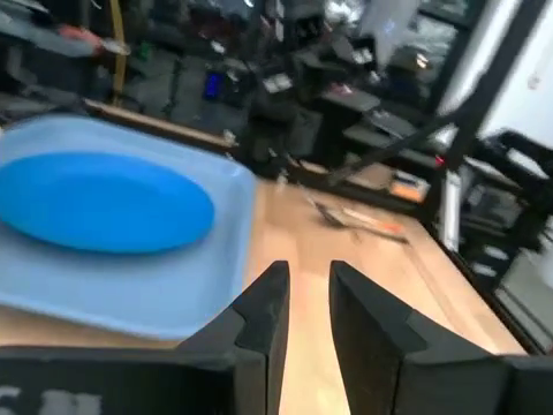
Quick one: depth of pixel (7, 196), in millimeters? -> 382
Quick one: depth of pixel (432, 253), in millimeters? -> 659
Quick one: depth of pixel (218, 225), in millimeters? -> 504
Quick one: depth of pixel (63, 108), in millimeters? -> 687
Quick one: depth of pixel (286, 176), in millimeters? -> 734
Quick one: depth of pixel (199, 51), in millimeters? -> 3206
